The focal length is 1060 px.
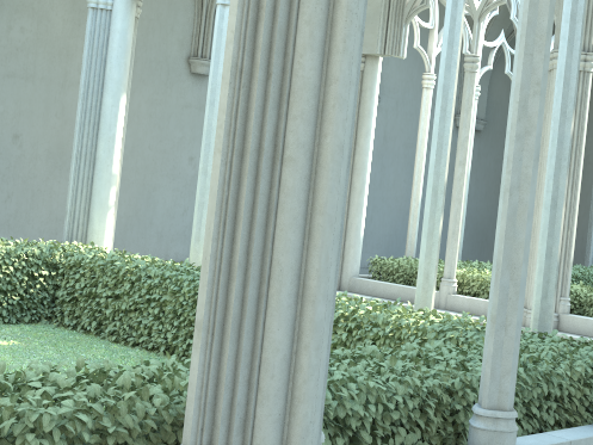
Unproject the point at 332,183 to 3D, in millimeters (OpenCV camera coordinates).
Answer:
(139, -152, 4077)

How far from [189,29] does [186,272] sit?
9.83 meters

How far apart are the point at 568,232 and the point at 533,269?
0.67 meters

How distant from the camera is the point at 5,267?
467 inches

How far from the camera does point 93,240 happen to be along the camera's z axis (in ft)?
43.8

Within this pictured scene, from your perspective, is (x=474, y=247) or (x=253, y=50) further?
(x=474, y=247)

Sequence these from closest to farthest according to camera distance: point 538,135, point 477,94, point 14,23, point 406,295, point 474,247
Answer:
1. point 538,135
2. point 406,295
3. point 14,23
4. point 477,94
5. point 474,247

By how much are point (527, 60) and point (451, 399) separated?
1.91 m

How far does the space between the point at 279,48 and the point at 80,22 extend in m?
14.6

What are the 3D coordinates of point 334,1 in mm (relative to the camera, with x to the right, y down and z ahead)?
(148, -856, 4085)

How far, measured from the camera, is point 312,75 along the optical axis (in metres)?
4.07

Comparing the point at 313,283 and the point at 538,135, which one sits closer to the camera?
the point at 313,283

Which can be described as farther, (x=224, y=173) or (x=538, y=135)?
(x=538, y=135)

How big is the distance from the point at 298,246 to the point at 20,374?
1.57 meters

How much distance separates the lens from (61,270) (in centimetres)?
1191

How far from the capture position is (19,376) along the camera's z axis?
4885 mm

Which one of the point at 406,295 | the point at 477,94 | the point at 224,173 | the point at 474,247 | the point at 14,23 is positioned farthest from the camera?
the point at 474,247

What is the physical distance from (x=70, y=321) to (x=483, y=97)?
622 inches

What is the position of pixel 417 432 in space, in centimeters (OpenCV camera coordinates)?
(64, 111, 560)

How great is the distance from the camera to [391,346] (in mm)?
8431

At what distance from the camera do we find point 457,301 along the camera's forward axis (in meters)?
15.0

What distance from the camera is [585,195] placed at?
1097 inches

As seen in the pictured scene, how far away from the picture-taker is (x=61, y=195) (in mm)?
18066
